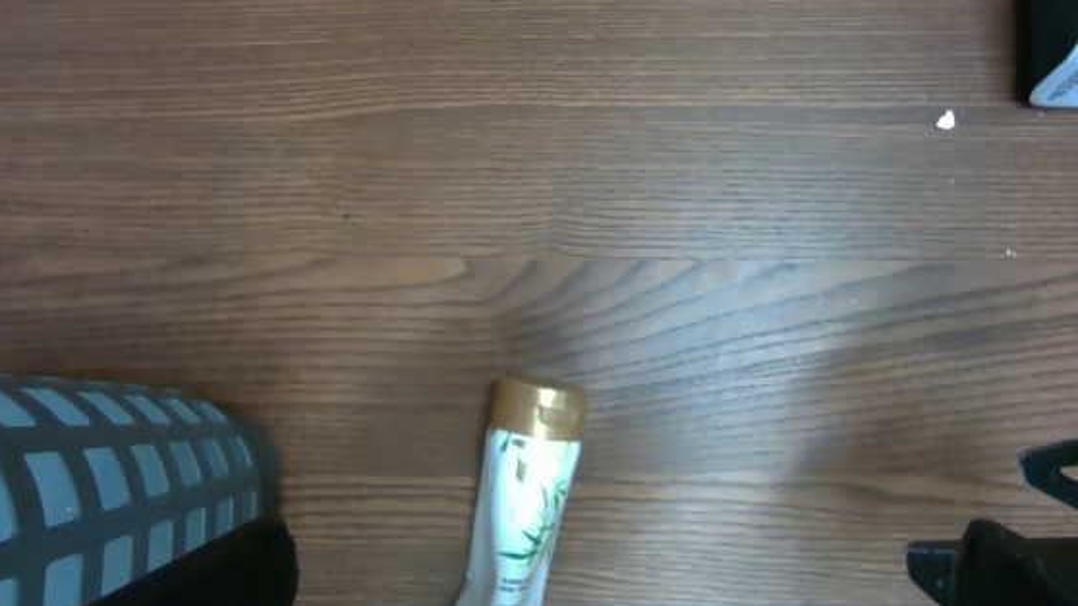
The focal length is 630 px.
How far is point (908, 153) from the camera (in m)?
0.362
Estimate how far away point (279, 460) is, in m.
0.343
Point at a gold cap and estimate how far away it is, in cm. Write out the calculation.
Location: (539, 408)
Endpoints: (493, 402), (585, 416)
Span in the image = sqrt((585 - 493)^2 + (416 - 402)^2) = 93 px
True span ≈ 4.6 cm
Distance from the camera = focal length * true span / span in the image = 630 * 4.6 / 93 = 31.2 cm
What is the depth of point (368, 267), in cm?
35.2
